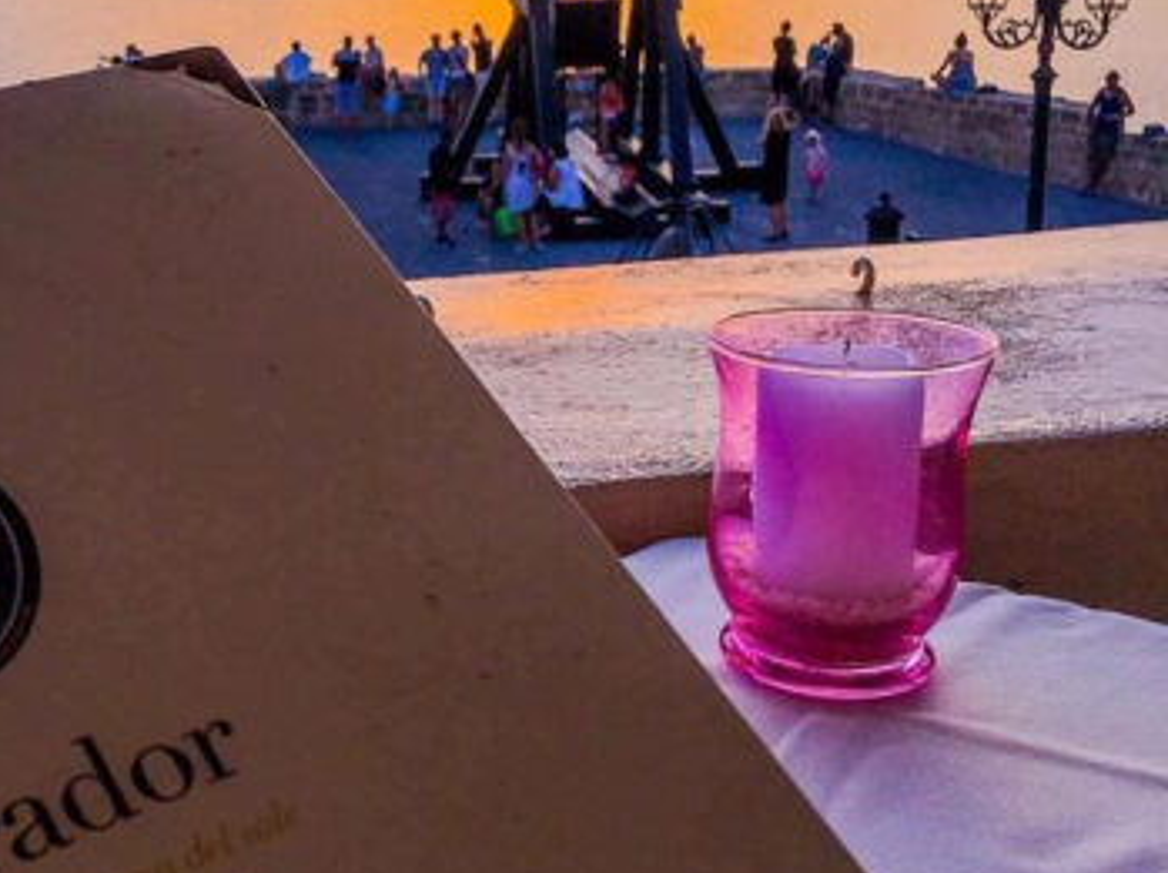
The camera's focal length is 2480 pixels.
In terms of distance to the camera, between the surface at (985, 533) and the lit candle the larger belongs to the surface at (985, 533).
From the camera's viewpoint, the farther of the surface at (239, 841) and the pink glass candle holder is the pink glass candle holder.
Along the camera's viewing axis, the surface at (75, 326) is 658 millimeters out.
By my estimate, the surface at (1149, 724) is 740 millimeters from the camera.
